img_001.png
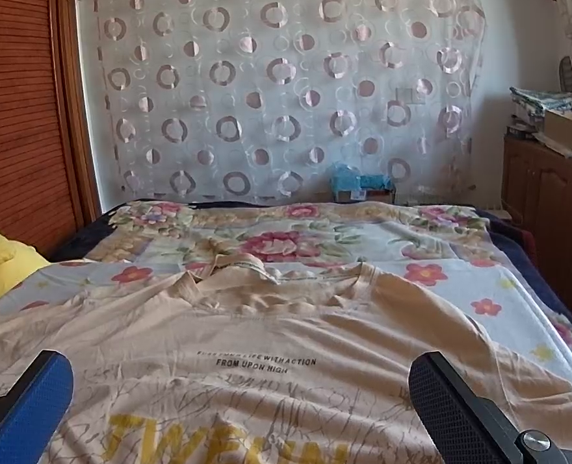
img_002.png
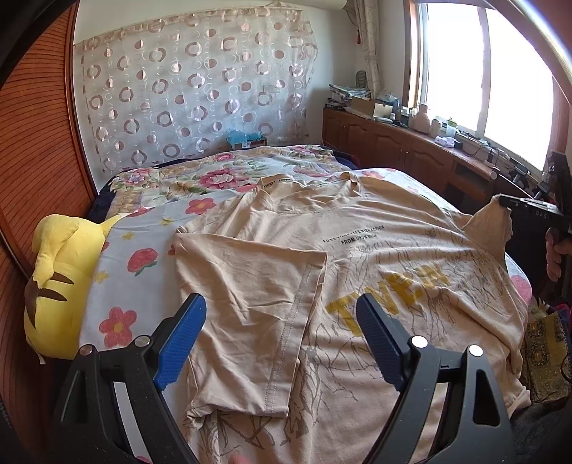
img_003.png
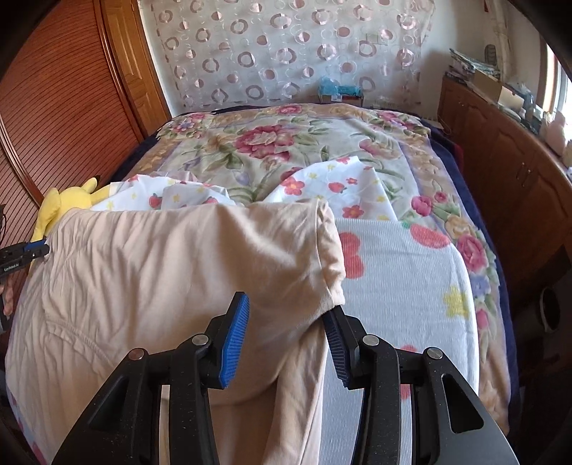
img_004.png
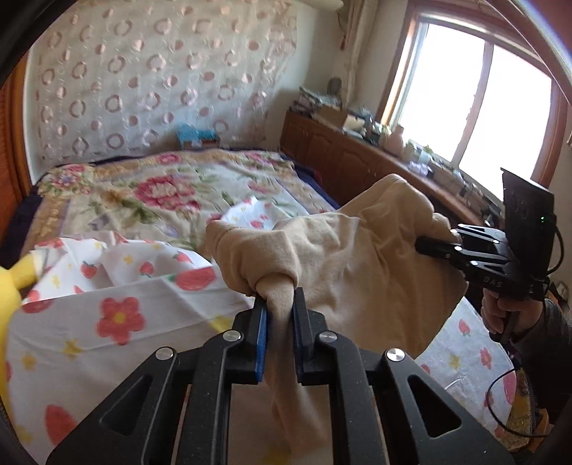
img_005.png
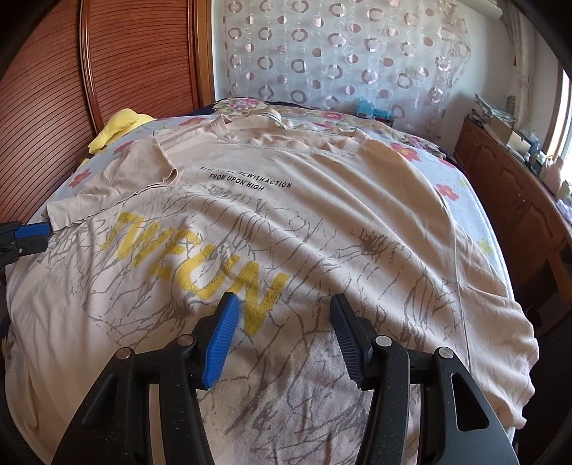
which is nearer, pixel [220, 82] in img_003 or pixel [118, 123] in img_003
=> pixel [118, 123] in img_003
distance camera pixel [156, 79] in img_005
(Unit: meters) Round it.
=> approximately 0.7 m
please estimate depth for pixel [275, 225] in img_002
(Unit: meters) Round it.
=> approximately 0.3 m
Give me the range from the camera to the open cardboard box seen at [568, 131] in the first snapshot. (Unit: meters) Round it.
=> approximately 1.4 m
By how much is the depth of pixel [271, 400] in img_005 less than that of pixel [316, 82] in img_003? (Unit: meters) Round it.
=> 1.3 m
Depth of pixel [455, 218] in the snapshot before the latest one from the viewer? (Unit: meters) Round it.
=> approximately 0.9 m
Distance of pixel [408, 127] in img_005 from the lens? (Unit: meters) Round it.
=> approximately 1.5 m
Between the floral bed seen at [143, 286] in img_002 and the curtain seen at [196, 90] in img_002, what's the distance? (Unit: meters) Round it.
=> approximately 1.9 m
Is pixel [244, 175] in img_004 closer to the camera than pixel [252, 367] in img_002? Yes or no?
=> no
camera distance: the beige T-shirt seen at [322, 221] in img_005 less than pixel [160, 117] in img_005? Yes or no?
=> yes
